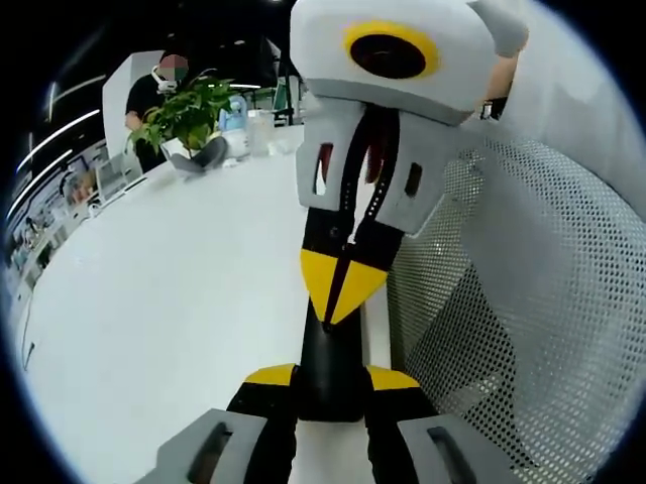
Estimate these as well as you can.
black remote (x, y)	(328, 353)
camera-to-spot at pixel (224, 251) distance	21.4 cm.
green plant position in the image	(182, 113)
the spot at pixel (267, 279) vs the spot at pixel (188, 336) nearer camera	The spot at pixel (188, 336).
